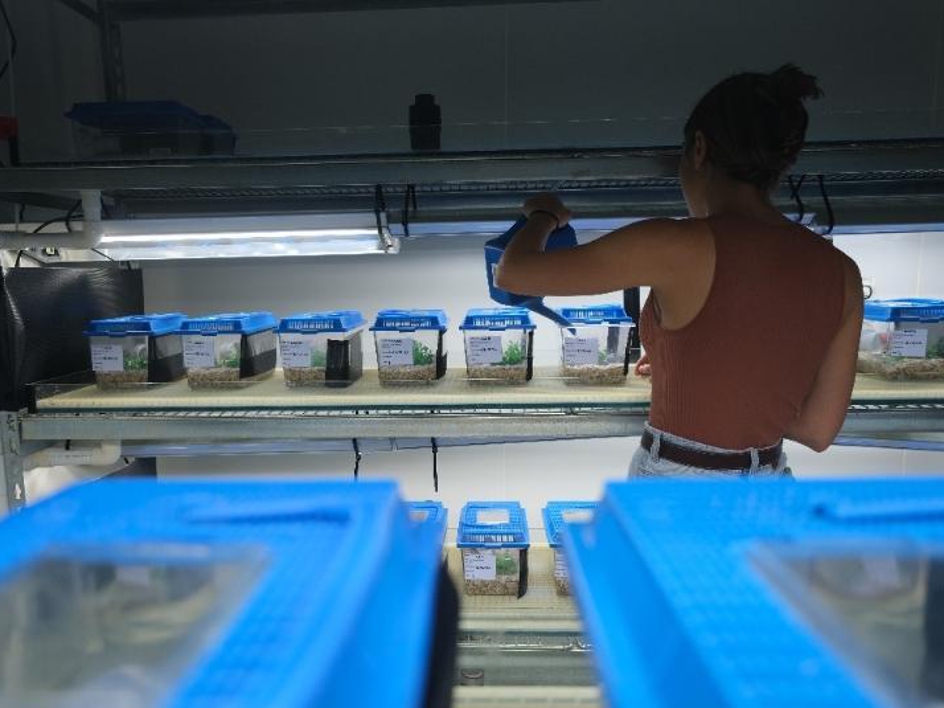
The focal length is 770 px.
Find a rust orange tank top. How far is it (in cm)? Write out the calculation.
Pixel: (748, 338)
Edge pixels: (690, 438), (807, 232)
Apparent size = √((807 − 690)² + (438 − 232)²) = 237 px
Actual size ≈ 39.5 cm
Depth = focal length × actual size / apparent size = 770 × 39.5 / 237 = 128.3 cm
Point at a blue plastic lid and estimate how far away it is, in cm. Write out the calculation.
Pixel: (135, 326)
Edge pixels: (85, 328), (184, 319)
Apparent size = √((184 − 85)² + (328 − 319)²) = 99 px
Actual size ≈ 23.0 cm
Depth = focal length × actual size / apparent size = 770 × 23.0 / 99 = 178.9 cm
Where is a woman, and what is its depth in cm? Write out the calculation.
Pixel: (723, 291)
Edge pixels: (704, 97), (743, 470)
Apparent size = √((743 − 704)² + (470 − 97)²) = 375 px
Actual size ≈ 62.9 cm
Depth = focal length × actual size / apparent size = 770 × 62.9 / 375 = 129.2 cm
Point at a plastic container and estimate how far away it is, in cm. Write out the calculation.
Pixel: (147, 130)
Edge pixels: (73, 126), (234, 135)
Apparent size = √((234 − 73)² + (135 − 126)²) = 161 px
Actual size ≈ 35.8 cm
Depth = focal length × actual size / apparent size = 770 × 35.8 / 161 = 171.2 cm
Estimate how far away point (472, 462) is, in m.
2.478
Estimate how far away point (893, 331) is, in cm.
174.0
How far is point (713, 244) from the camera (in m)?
1.253
